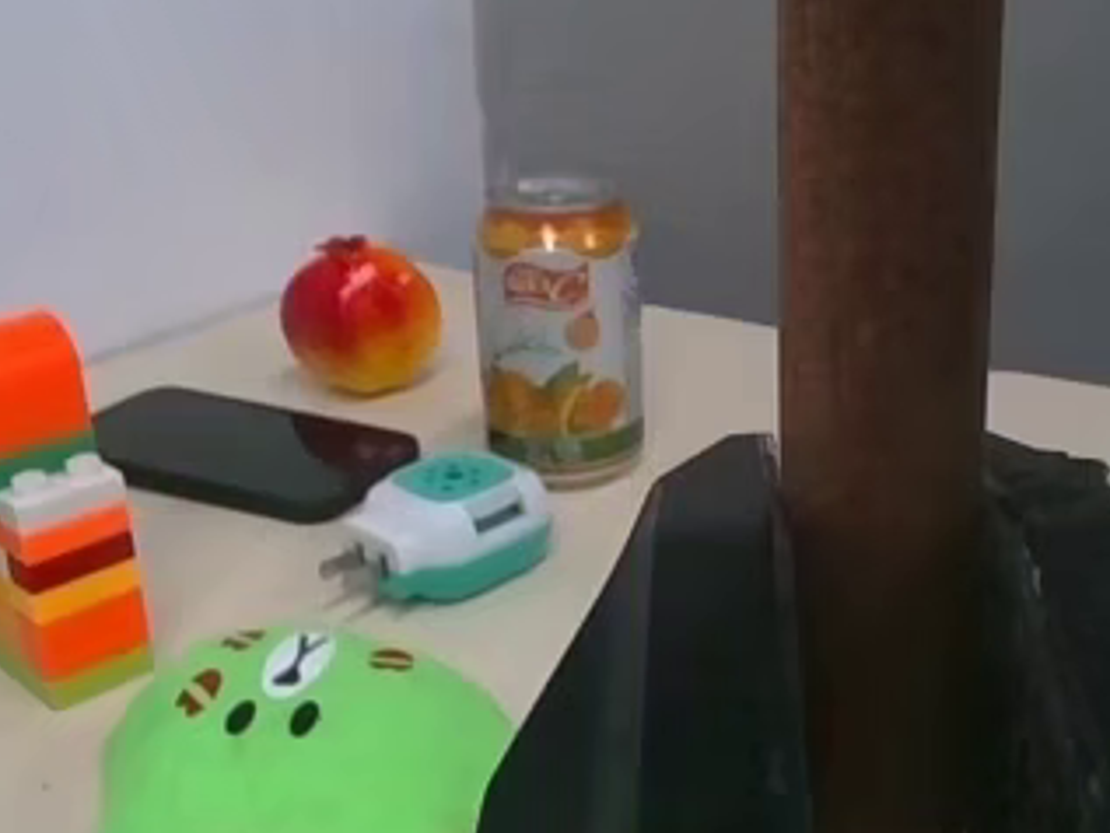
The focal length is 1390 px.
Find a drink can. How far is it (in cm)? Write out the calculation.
Pixel: (551, 323)
Edges: (551, 175), (567, 483)
Span in the image = √((567 - 551)² + (483 - 175)²) = 308 px
Real span ≈ 12.2 cm
Distance = focal length · real span / span in the image = 1390 · 12.2 / 308 = 55.1 cm
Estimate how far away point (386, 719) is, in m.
0.329
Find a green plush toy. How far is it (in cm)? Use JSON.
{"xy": [288, 771], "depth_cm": 31.5}
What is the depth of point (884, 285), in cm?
7.8
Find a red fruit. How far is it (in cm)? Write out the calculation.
Pixel: (358, 316)
Edges: (305, 263), (421, 379)
Span in the image = √((421 - 305)² + (379 - 263)²) = 164 px
Real span ≈ 7.6 cm
Distance = focal length · real span / span in the image = 1390 · 7.6 / 164 = 64.4 cm
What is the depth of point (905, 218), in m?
0.077
